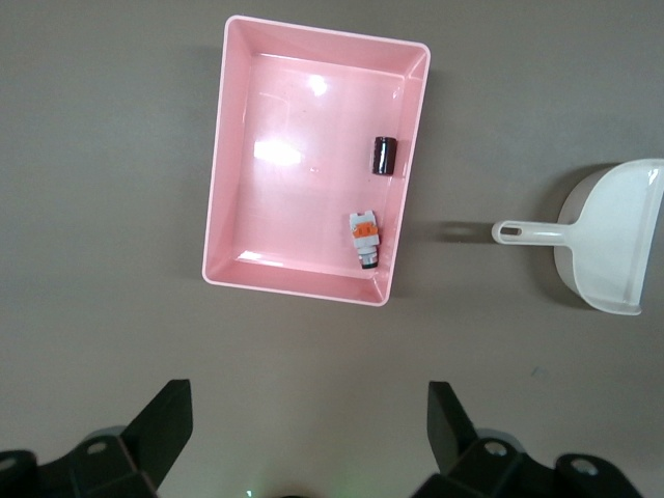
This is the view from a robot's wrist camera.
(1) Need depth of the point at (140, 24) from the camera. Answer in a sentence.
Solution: The distance from the camera to the point at (140, 24) comes out to 55.5 cm.
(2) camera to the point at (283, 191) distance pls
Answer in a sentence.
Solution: From where the picture was taken, the point at (283, 191) is about 58.9 cm away.
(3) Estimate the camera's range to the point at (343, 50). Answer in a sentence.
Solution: From the viewpoint of this photo, the point at (343, 50) is 49.9 cm away.
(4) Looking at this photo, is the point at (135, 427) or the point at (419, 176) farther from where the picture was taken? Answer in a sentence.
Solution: Between the point at (135, 427) and the point at (419, 176), the object deeper in the scene is the point at (419, 176).
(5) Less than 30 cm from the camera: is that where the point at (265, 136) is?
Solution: no
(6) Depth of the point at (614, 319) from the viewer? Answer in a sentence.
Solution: The point at (614, 319) sits 63.0 cm from the camera.
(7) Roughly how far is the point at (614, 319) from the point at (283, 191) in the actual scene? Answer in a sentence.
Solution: The real-world distance between the point at (614, 319) and the point at (283, 191) is approximately 55.4 cm.
